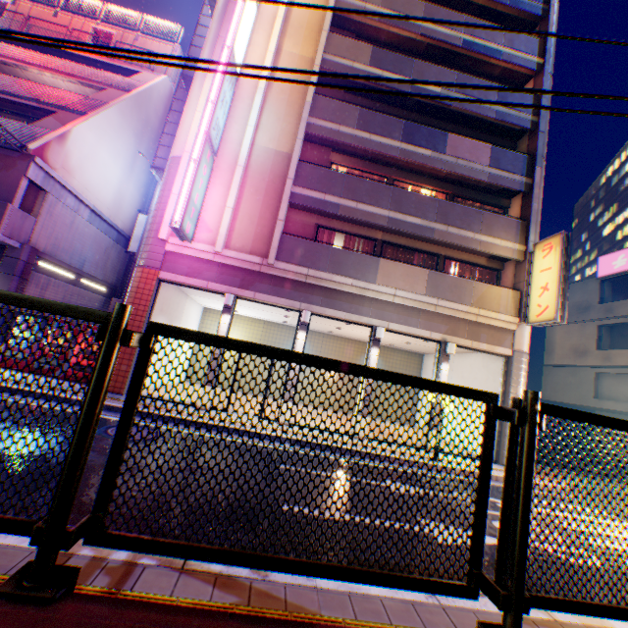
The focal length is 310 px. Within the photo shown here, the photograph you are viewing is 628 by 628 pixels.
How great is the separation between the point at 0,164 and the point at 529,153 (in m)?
20.8

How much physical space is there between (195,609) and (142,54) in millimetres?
4795

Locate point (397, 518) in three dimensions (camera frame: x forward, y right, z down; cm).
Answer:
(183, 49, 119)

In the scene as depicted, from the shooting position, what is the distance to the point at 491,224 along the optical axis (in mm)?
13234

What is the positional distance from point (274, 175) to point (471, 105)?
9.48m

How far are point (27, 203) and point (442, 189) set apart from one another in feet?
55.7

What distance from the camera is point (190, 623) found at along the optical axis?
137 centimetres

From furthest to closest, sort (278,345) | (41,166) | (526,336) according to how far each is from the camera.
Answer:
(278,345) > (526,336) > (41,166)

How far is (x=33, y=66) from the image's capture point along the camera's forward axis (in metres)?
15.3

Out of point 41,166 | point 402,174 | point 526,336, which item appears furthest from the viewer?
point 402,174

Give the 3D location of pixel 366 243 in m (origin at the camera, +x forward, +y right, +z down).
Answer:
(14.20, 2.37, -3.17)

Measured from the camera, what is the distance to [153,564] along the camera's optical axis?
3104mm

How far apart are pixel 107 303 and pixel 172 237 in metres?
8.48

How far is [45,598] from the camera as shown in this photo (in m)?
1.32

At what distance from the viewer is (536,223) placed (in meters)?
13.8

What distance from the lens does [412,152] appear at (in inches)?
522

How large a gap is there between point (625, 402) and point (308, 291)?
19189 mm

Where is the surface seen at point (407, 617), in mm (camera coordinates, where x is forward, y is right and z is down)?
(3092, 923, 2990)

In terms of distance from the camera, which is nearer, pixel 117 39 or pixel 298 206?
pixel 298 206

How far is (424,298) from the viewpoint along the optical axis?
1238cm

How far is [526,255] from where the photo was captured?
13078mm

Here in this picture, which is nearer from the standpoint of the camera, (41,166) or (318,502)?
(318,502)
